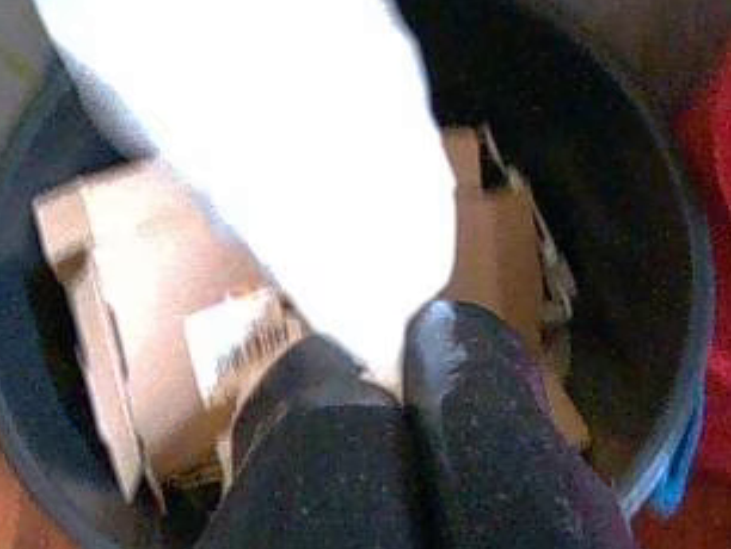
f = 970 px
From the viewpoint of this photo, the spot at pixel [617, 297] is 47.5 centimetres away.
The camera is separated from the spot at pixel [201, 442] by 52.2 centimetres.
Taking depth into account, the round black plastic waste bin at [650, 242] and the spot at pixel [617, 297] are 4.8 centimetres apart.
A string stretched from the spot at pixel [622, 142] to the spot at pixel [75, 478] would measure 28.0 centimetres.
The round black plastic waste bin at [650, 242] sits 43.5 centimetres from the camera.
Measured from the camera, the spot at pixel [622, 142] is 44.0 centimetres away.
